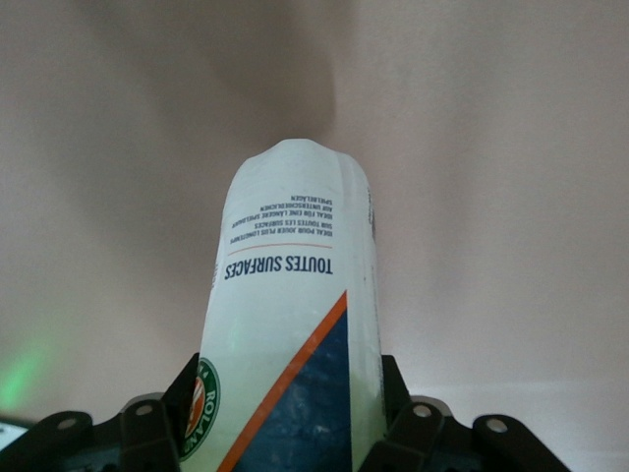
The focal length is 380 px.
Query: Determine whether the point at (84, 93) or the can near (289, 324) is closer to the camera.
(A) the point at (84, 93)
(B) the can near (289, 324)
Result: B
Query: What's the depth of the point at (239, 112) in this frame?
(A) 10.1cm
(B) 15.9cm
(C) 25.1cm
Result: C
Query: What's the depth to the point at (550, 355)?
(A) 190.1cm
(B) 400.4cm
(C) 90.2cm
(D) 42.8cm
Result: D
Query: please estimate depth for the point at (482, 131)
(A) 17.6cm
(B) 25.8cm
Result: B
